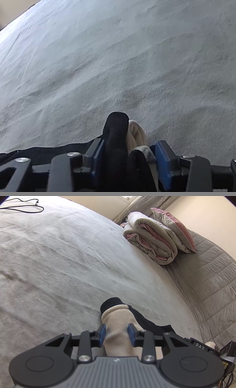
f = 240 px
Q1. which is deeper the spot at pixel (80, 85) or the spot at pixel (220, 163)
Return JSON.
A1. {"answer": "spot at pixel (80, 85)"}

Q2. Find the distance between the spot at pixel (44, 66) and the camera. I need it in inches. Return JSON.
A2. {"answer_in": 17.4}

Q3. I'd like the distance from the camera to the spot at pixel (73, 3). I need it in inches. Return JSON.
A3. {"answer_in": 28.4}

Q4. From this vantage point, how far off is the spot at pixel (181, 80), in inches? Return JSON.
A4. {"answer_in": 8.8}

